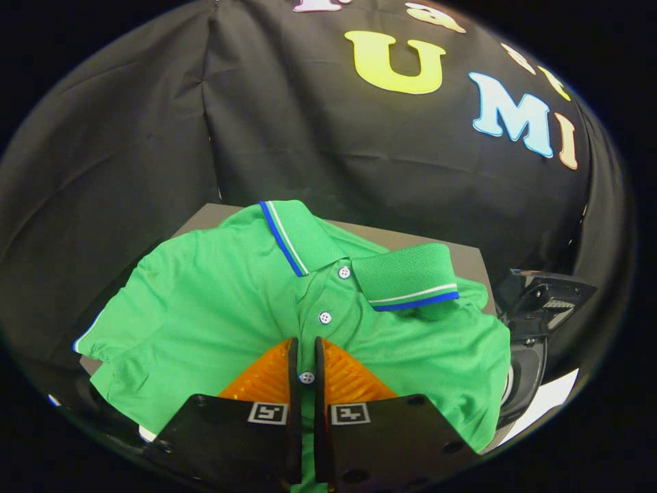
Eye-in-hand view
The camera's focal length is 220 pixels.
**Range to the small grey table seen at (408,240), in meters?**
0.267 m

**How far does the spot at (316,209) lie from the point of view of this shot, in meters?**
0.826 m

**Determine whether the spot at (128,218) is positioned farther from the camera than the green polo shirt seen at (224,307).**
yes

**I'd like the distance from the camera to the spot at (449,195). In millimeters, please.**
687 mm

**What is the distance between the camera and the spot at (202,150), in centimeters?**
56.7 cm

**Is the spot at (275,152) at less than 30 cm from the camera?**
no

